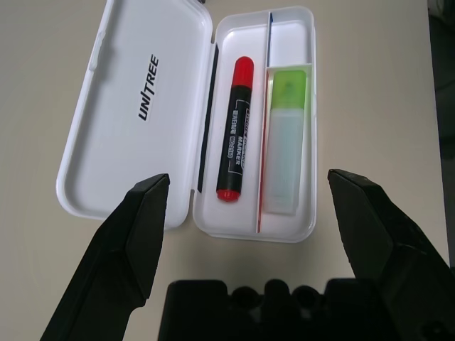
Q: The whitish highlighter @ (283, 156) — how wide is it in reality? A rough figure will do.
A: about 1 inch
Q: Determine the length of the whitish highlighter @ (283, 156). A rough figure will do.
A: about 4 inches
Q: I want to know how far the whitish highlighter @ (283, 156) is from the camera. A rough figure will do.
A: about 8 inches
